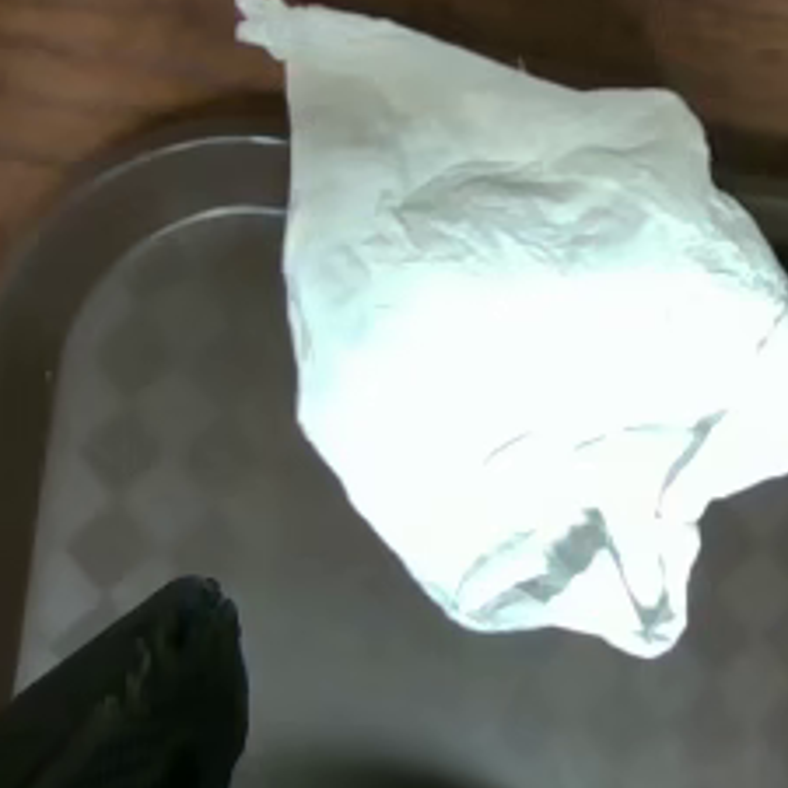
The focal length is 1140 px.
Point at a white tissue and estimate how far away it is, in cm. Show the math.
Location: (579, 369)
Opposite edges: (386, 541), (694, 124)
Apparent span = sqrt((694 - 386)^2 + (541 - 124)^2) = 518 px
True span: about 9.5 cm
Depth = focal length * true span / apparent span = 1140 * 9.5 / 518 = 20.9 cm
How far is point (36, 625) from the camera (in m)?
0.202
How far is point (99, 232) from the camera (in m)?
0.214
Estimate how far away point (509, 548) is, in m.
0.211
